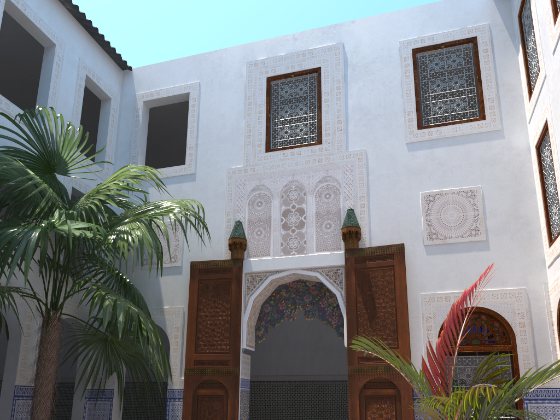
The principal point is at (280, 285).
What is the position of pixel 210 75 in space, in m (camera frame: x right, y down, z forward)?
(-0.84, -2.56, 5.83)

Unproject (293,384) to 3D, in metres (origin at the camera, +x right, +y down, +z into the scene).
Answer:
(0.22, 1.53, 7.44)

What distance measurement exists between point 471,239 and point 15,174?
4022mm

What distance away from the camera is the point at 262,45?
5.71 metres

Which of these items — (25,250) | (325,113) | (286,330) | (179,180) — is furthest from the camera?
(286,330)

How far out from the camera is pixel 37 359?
4.18 meters

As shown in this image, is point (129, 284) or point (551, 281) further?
point (129, 284)

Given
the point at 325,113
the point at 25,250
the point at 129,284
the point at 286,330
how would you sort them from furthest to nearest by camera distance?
the point at 286,330, the point at 325,113, the point at 129,284, the point at 25,250

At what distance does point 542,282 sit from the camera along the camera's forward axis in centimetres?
420

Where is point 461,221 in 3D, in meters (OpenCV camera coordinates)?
(1.71, -0.61, 4.53)

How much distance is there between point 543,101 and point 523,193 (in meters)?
0.81

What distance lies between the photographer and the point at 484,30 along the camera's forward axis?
4.92 metres

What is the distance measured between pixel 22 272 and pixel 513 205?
454 cm

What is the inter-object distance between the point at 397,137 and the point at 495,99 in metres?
0.98

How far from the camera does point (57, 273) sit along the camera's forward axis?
418 cm

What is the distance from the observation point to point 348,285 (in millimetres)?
4622

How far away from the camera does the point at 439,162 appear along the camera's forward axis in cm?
473

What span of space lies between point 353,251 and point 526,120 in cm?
206

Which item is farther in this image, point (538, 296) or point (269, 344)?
point (269, 344)

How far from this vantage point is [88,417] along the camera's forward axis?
17.0 feet

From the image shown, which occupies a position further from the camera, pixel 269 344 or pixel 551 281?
pixel 269 344

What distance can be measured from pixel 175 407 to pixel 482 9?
522 centimetres

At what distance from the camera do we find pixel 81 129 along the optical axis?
409cm
